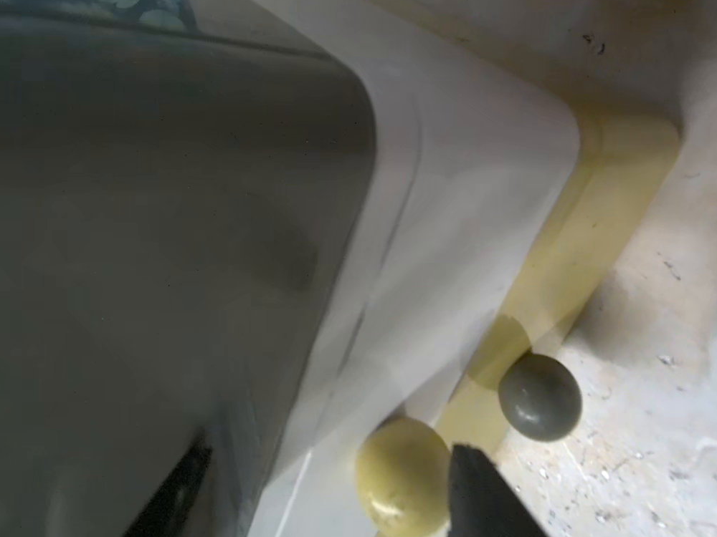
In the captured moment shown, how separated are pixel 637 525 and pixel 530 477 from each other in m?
0.044

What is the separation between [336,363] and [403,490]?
0.148 feet

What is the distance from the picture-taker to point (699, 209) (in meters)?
0.178

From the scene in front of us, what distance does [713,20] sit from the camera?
0.164 meters

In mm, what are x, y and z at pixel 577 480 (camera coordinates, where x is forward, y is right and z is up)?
(228, 92, -82)

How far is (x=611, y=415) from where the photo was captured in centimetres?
21.3

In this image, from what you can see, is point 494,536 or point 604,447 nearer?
point 494,536

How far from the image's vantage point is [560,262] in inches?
6.26

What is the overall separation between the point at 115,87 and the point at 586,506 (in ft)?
0.792

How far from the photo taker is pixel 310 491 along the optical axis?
0.141 meters

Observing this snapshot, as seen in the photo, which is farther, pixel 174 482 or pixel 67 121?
pixel 174 482

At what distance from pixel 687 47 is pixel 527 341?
111 mm

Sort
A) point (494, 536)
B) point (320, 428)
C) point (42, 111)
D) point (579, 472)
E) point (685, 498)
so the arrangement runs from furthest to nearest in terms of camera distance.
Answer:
point (579, 472)
point (685, 498)
point (320, 428)
point (494, 536)
point (42, 111)

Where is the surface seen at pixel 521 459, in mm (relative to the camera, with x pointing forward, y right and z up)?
(247, 75, -81)

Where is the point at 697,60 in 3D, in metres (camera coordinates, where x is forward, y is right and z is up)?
(0.169, 0.116, 0.068)

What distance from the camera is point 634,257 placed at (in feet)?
0.641

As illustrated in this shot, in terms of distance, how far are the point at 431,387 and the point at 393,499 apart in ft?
0.102

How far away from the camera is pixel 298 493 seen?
0.449ft

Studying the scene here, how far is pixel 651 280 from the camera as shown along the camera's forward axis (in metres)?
0.193

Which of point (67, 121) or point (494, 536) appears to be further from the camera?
point (494, 536)

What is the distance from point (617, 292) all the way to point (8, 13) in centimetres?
21.1

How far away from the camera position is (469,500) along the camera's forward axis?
0.294 ft

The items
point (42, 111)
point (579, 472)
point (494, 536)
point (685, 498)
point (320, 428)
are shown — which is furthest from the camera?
point (579, 472)
